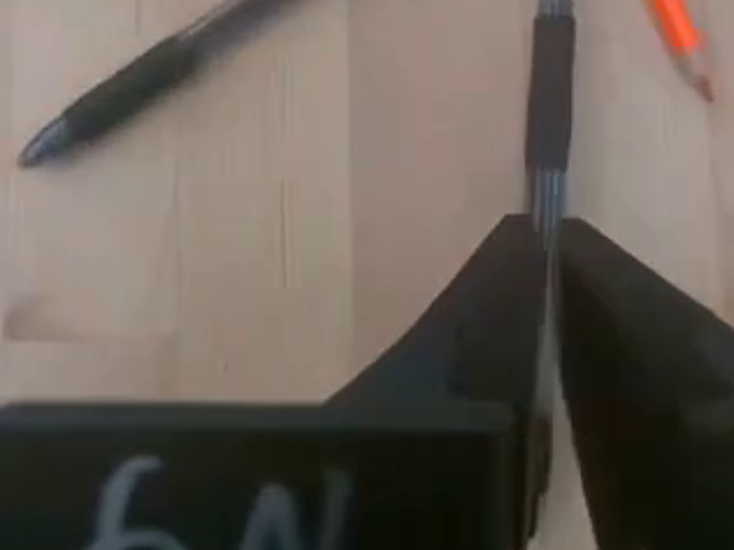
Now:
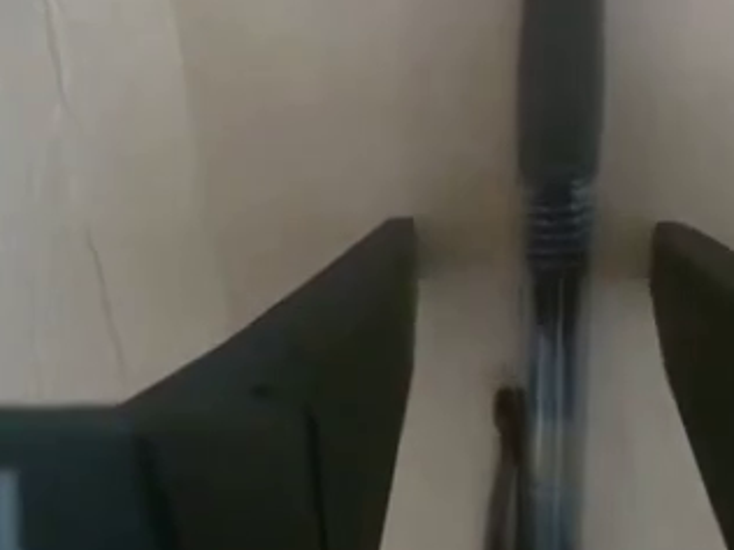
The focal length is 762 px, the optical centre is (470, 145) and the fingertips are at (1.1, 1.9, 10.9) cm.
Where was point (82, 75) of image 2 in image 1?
[298, 114]
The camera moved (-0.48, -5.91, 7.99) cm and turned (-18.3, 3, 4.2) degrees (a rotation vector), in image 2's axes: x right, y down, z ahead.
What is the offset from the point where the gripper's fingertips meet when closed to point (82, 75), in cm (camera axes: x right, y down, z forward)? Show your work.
Same point in image 1: (298, 114)
Lens distortion: small
With the camera's turn undone = (298, 114) rotated by (18.3, -3, -4.2) degrees = (231, -128)
Parallax in y = -128 - 75 = -203 px
Pixels from centre = -128 - 145 = -273 px
Depth = (focal length · move down - pixels from centre · move ahead) / parallax = (762 · (-5.91) - (-273) · 7.99) / (-203) = (-4503.42 - (-2181.27)) / (-203) = -2322.15 / (-203) = 11.4 cm
Right of the camera = (x - centre x) · depth / focal length = (82 - 470) · 11.4 / 762 = -5.8 cm
Down from the camera = (y - centre y) · depth / focal length = (75 - 145) · 11.4 / 762 = -1.0 cm
Offset = (right, down, depth) - fingertips = (-5.8, -1.0, 11.4) - (1.1, 1.9, 10.9) = (-6.9, -2.9, 0.5) cm
Would closing now pinch that exact spot? no
